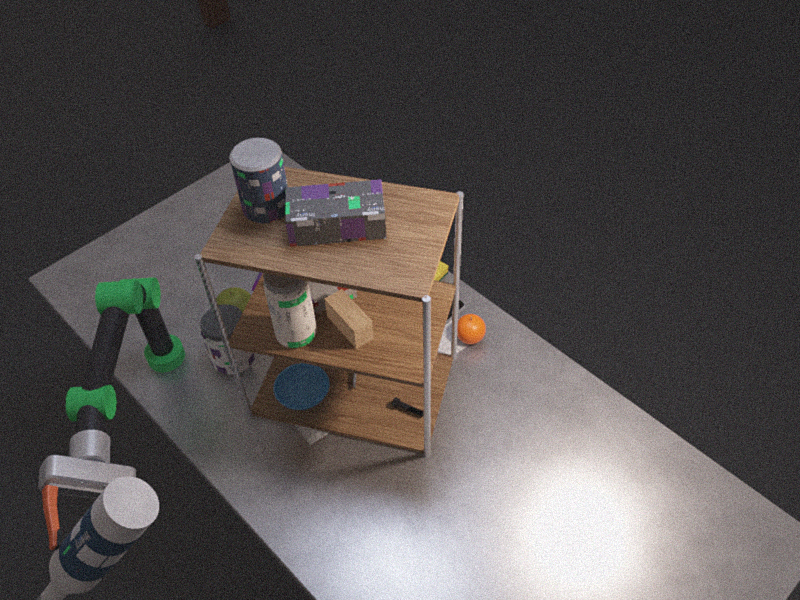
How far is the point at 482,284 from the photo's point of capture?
2520 mm

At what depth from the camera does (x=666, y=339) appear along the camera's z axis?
235.8 cm

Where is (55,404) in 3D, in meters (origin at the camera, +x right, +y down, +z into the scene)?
(-0.995, 0.302, 2.270)

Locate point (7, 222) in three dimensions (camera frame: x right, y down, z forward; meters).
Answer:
(-1.385, -0.273, 2.772)

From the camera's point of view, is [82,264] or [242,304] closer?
[242,304]

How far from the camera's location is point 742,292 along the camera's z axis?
8.095 ft

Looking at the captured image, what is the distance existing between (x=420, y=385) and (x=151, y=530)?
111.3cm

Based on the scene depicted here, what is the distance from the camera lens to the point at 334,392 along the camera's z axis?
4.888 feet

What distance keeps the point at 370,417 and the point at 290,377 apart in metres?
0.177

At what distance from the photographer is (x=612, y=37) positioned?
11.224 ft

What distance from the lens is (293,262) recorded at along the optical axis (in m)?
1.132

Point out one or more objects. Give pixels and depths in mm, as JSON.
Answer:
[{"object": "box", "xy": [335, 213], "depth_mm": 1120}, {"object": "bowl", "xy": [301, 386], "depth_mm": 1496}]

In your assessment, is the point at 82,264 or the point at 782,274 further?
the point at 782,274

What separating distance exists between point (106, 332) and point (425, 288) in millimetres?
550

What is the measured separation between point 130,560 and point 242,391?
32.97 inches

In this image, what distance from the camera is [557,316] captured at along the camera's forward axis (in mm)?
2427

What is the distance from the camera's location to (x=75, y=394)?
1.257 metres

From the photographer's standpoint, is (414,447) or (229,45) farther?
(229,45)
